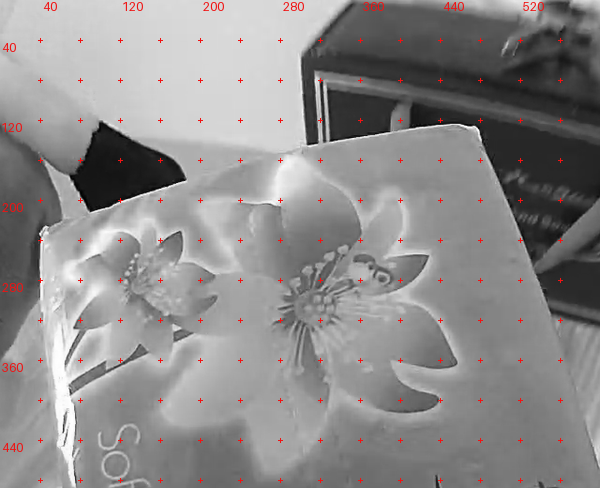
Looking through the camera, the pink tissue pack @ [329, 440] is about 90 millimeters away.
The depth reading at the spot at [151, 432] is 94 millimeters.
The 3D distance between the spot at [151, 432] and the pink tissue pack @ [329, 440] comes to 31 millimeters.
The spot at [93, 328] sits 104 millimeters from the camera.
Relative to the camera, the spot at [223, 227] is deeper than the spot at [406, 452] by 21 millimeters.
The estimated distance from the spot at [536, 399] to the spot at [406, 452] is 24 millimeters.
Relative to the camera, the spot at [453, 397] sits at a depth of 90 millimeters.
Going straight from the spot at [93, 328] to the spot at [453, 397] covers 67 millimeters.
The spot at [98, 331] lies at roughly 103 millimeters from the camera.
